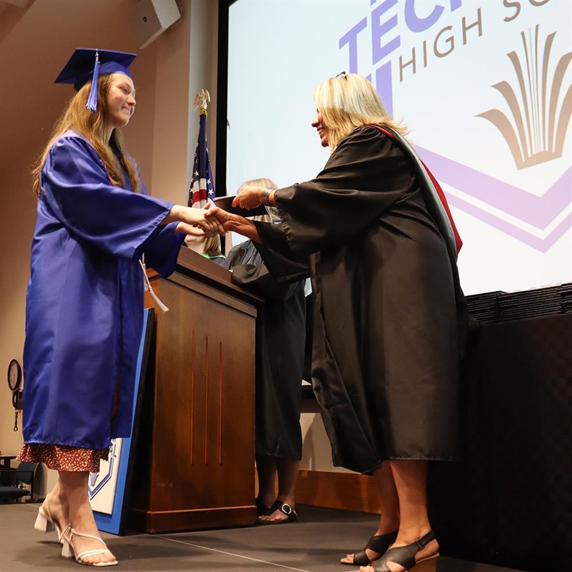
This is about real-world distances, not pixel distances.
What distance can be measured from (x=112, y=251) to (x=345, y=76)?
950mm

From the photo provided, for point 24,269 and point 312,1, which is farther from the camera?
point 24,269

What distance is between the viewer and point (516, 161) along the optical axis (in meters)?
2.96

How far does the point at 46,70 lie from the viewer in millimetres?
7020

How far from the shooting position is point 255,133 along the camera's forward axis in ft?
15.8

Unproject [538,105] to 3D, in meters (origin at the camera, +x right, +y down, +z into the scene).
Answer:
(1.12, -0.80, 2.89)

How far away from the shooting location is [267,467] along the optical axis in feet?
10.5

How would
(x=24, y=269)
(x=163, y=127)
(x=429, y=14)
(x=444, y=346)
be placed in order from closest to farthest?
(x=444, y=346) → (x=429, y=14) → (x=163, y=127) → (x=24, y=269)

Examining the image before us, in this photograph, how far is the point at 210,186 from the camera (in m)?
4.78

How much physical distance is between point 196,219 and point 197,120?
12.0 feet

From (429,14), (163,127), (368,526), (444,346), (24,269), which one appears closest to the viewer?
(444,346)

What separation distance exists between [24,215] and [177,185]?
4.10 metres

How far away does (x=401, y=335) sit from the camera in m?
1.78

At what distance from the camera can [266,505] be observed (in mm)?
3146

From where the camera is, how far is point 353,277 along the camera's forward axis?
6.32 feet

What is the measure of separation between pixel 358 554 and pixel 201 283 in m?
1.29

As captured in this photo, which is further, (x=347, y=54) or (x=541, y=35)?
(x=347, y=54)

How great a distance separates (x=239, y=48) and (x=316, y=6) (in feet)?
3.44

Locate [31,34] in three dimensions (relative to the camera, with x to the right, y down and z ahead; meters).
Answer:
(-2.48, -2.45, 6.36)

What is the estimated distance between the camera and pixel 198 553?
201cm

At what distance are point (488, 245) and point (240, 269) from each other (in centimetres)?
116

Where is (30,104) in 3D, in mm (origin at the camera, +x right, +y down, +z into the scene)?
(-3001, -2133, 7684)

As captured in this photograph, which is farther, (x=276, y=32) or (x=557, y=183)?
(x=276, y=32)
